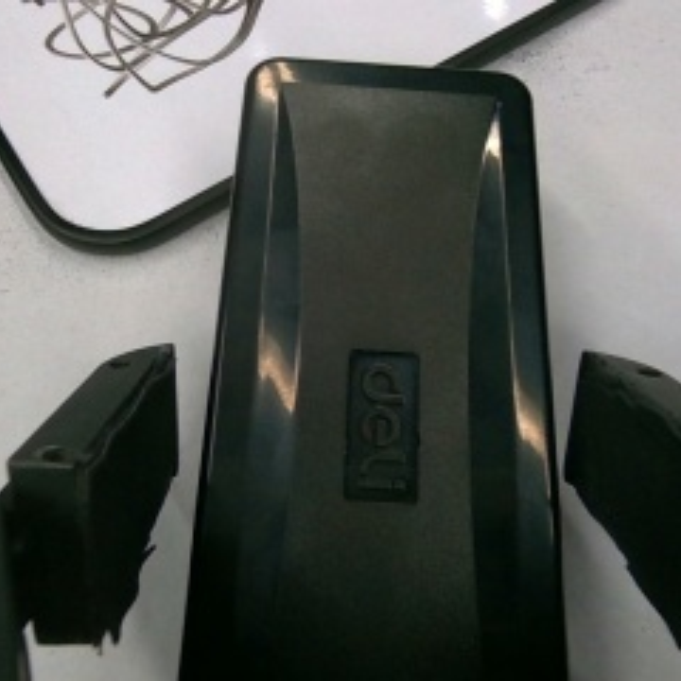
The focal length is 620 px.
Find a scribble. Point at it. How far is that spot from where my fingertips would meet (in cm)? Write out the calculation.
Where the fingertips would meet: at (359, 376), depth: about 11.2 cm
Scribble: at (134, 35), depth: about 14.2 cm
Forward = object depth - fingertip depth = 14.2 - 11.2 = 3.0 cm
Right of the fingertips: about -4.9 cm
Down from the fingertips: about -7.7 cm
Distance = sqrt(forward^2 + right^2 + down^2) = sqrt(3.0^2 + (-4.9)^2 + (-7.7)^2) = 9.6 cm
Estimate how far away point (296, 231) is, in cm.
8.2
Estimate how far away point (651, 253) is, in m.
0.127
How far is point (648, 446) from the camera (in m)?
0.072
